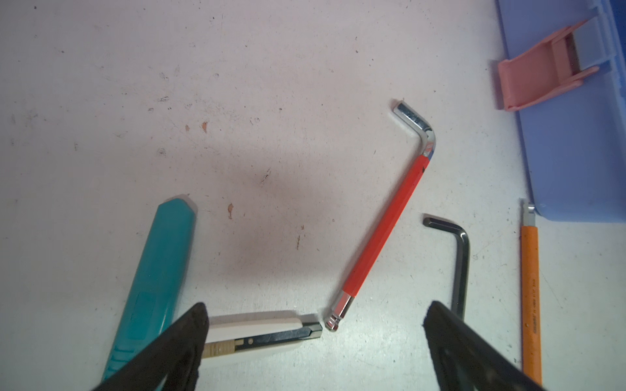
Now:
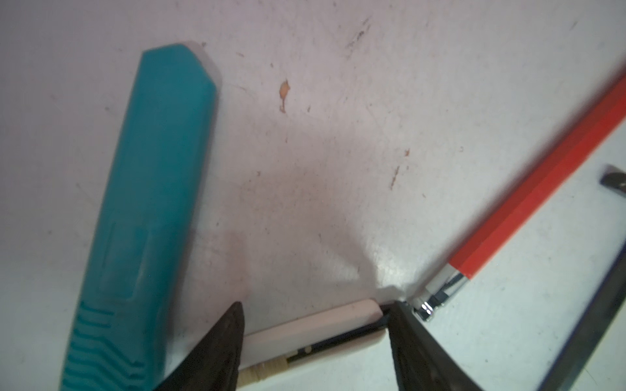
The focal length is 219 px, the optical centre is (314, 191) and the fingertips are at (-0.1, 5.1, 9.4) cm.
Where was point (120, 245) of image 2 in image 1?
[140, 307]
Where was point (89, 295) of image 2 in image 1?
[119, 342]
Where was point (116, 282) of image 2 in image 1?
[136, 331]
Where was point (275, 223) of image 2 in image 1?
[230, 281]
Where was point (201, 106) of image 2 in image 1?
[187, 224]
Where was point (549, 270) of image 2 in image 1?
[414, 284]
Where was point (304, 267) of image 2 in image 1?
[251, 307]
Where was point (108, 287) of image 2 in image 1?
[131, 334]
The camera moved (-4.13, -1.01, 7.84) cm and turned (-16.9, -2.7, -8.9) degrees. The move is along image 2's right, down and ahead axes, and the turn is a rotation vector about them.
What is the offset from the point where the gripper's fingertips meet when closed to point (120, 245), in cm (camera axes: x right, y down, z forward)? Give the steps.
Match in image 1: (140, 307)
Lens distortion: small
Without the rotation = (140, 307) rotated by (16.9, 2.7, 8.9) degrees = (160, 208)
Disparity in x = 160 - 120 = 40 px
Pixels from centre = 160 - 314 = -154 px
Depth = (focal length * move right - pixels from centre * move ahead) / disparity = (219 * (-4.13) - (-154) * 7.84) / 40 = (-904.47 - (-1207.36)) / 40 = 302.89 / 40 = 7.6 cm
Right of the camera = (x - centre x) * depth / focal length = (120 - 314) * 7.6 / 219 = -6.7 cm
Down from the camera = (y - centre y) * depth / focal length = (245 - 191) * 7.6 / 219 = 1.9 cm
From the fingertips = (right, down, depth) - fingertips = (-6.7, 1.9, 7.6) - (-0.1, 5.1, 9.4) = (-6.6, -3.2, -1.8) cm
Between the fingers? no
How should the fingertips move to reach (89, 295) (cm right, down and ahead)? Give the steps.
Match in image 1: (119, 342)
Lens distortion: small, but non-square pixels can throw off triangulation
Depth ~ 7.6 cm
Right of the camera ~ -7.8 cm
Down from the camera ~ 3.4 cm
From the fingertips = (right, down, depth) - fingertips = (-7.8, 3.4, 7.6) - (-0.1, 5.1, 9.4) = (-7.7, -1.7, -1.8) cm
Between the fingers? no
